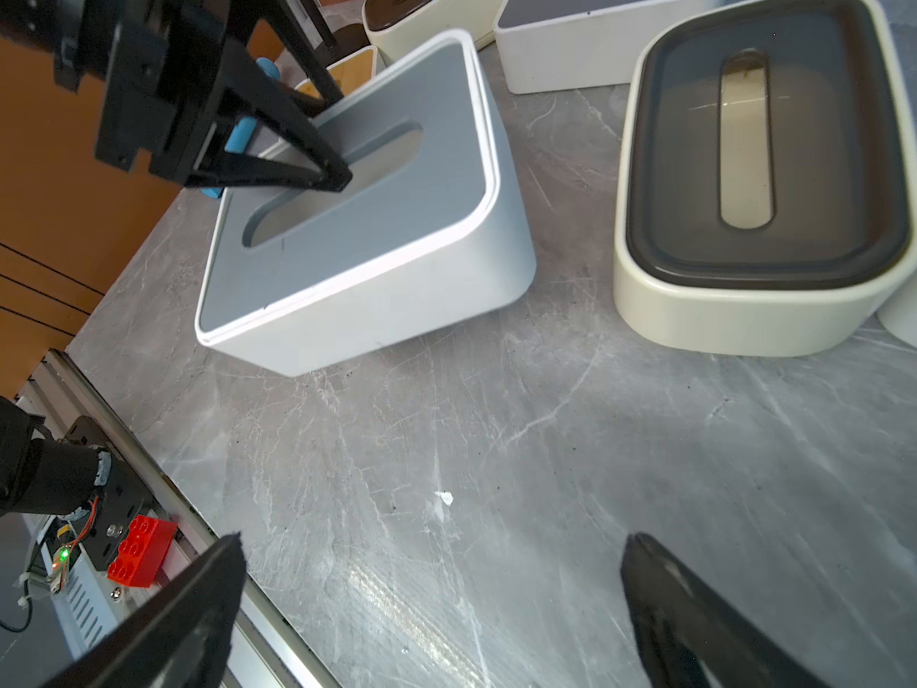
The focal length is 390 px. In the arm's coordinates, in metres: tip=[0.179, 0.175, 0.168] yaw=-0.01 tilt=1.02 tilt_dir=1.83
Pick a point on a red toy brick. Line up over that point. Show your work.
Red toy brick: at (142, 550)
Where the gripper would land: (546, 560)
Gap right in the image: about -0.331 m
Gap up in the image: about 0.005 m
Image right, in the arm's axes = (cos(yaw), sin(yaw)) = (cos(-0.01), sin(-0.01)) = (1.000, -0.010)
Image up, in the arm's axes = (-sin(yaw), cos(yaw)) = (0.010, 1.000)
Move = gap right * image right + gap up * image up = -0.331 * (1.000, -0.010) + 0.005 * (0.010, 1.000) = (-0.331, 0.008) m
Target = tip + move = (0.179, 0.175) + (-0.331, 0.008) = (-0.152, 0.183) m
Distance to move = sqrt((-0.331)^2 + 0.008^2) = 0.331 m
Already lined up (within 0.02 m)? 0.331 >= 0.02, so no
